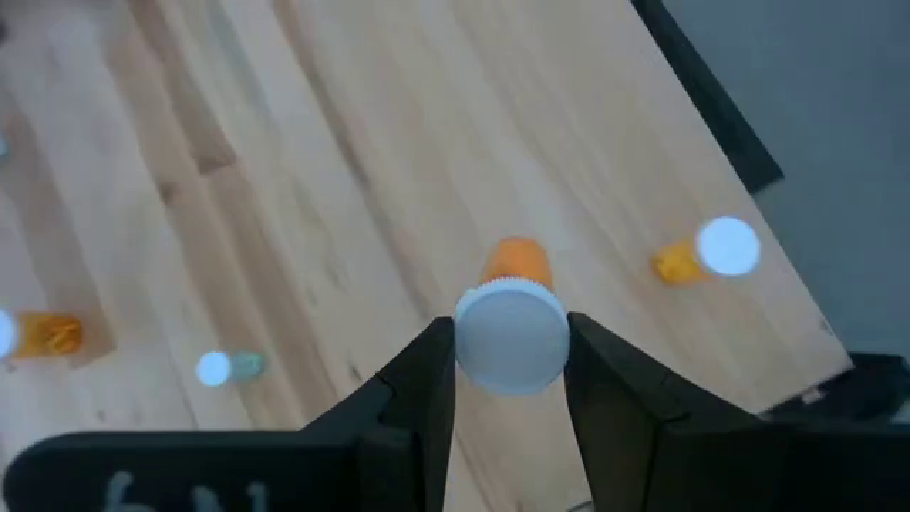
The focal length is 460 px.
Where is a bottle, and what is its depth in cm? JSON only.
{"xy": [511, 334], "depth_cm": 10.2}
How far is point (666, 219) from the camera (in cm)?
26.4
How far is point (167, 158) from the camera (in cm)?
44.3
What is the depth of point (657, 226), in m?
0.264
